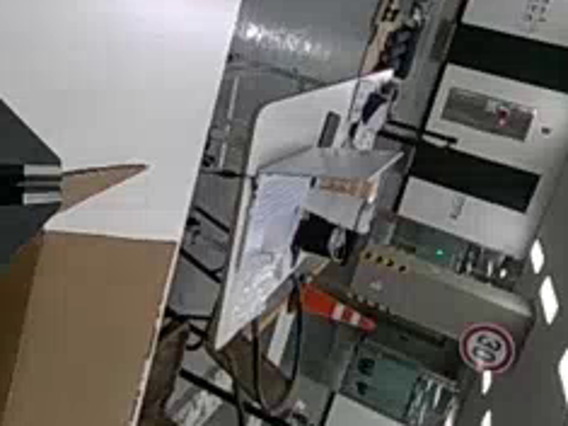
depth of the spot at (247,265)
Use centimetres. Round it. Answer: Approximately 119 cm
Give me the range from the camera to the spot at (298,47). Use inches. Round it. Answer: Approximately 119 in
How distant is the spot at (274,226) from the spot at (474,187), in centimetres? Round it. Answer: Approximately 948 cm
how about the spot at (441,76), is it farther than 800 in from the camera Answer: Nope
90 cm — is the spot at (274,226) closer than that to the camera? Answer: Nope
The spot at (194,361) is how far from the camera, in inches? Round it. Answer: Approximately 135 in
